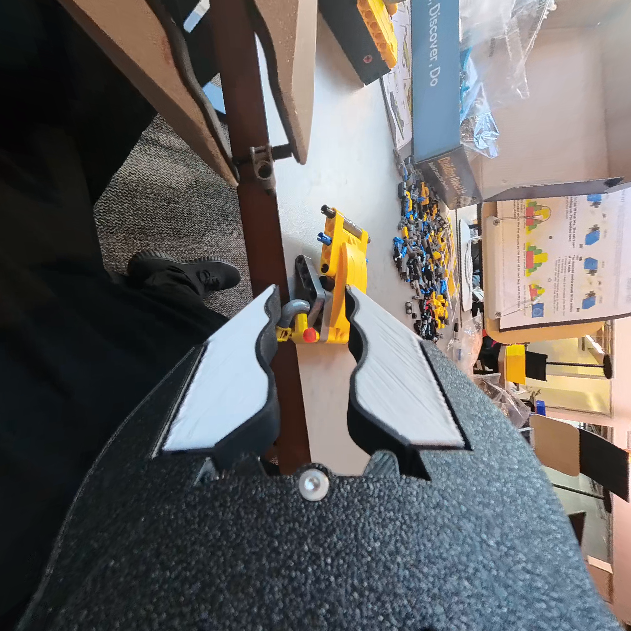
Question: what depth is the blue box at (430, 85) at
(A) 15.7 centimetres
(B) 67.2 centimetres
(C) 139.0 centimetres
(D) 32.5 centimetres
Answer: D

Question: What's the depth of the connector at (261, 164) in this frame?
(A) 10.2 centimetres
(B) 6.9 centimetres
Answer: A

Question: How far apart are the connector at (261, 164) and the white table at (348, 153) in real space, point to point?
(A) 14.0 centimetres
(B) 8.0 centimetres
Answer: A

